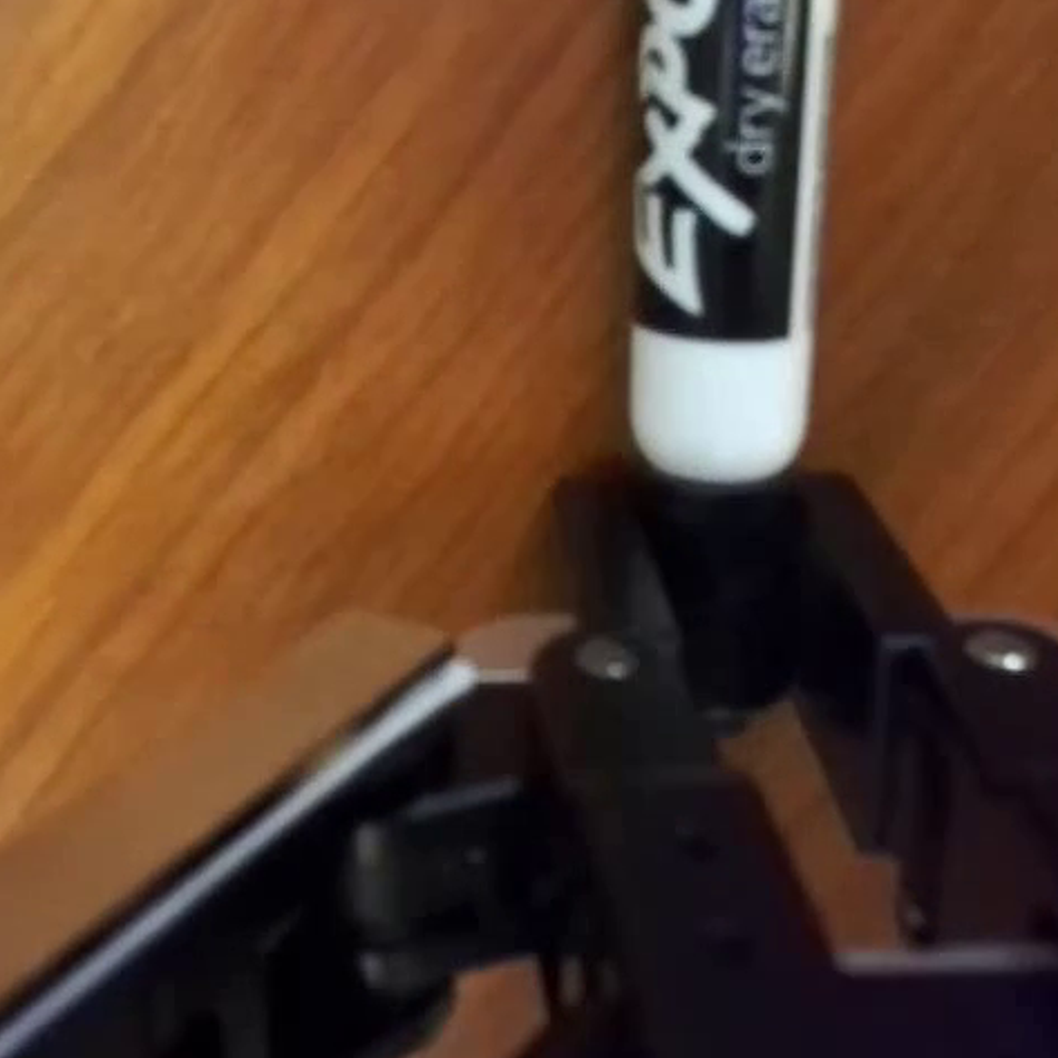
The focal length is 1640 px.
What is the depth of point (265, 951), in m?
0.095
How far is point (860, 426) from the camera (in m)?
0.168
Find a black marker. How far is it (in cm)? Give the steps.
Location: (732, 41)
Edges: (639, 39), (833, 49)
Span in pixels = sqrt((833 - 639)**2 + (49 - 39)**2) = 194 px
True span ~ 1.7 cm
Depth = focal length * true span / span in pixels = 1640 * 1.7 / 194 = 14.4 cm
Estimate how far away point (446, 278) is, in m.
0.160
